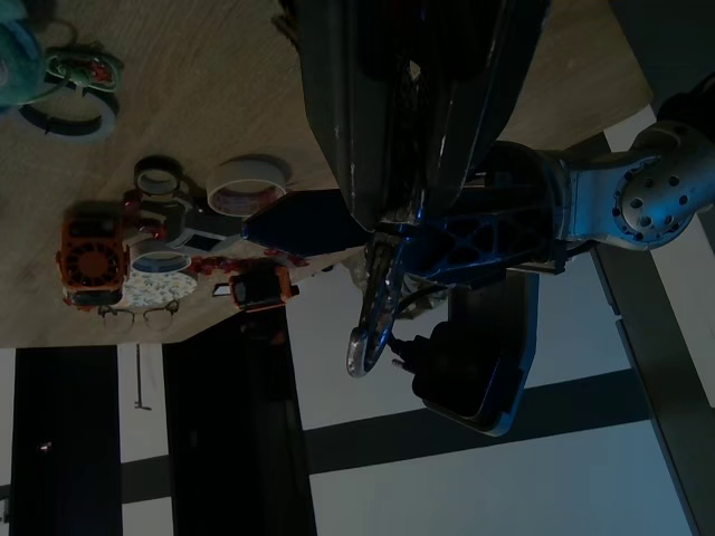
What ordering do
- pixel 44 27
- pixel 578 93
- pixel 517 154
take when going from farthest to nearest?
pixel 578 93 > pixel 44 27 > pixel 517 154

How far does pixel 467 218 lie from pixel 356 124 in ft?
0.227

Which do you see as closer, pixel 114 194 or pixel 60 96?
pixel 60 96

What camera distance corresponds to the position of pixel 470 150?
0.074 m

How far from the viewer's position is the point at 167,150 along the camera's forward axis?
0.409m

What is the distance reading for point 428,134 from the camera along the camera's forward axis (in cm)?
7.5

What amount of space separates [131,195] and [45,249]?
178 mm

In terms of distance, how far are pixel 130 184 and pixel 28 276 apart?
0.942ft

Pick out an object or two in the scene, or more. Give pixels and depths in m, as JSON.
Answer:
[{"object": "carabiner", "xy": [369, 319], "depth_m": 0.100}]

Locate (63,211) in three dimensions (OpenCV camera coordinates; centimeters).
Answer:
(-31.4, -6.7, 47.5)

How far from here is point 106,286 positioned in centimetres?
48.1

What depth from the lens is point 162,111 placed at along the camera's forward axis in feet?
1.173

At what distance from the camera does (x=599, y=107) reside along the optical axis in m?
0.462

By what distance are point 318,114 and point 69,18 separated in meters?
0.285

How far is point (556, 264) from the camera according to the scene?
0.496ft

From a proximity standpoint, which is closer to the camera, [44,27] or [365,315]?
[365,315]

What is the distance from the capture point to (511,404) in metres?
0.204

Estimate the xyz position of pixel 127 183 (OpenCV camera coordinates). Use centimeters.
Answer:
(-23.1, -9.1, 44.9)
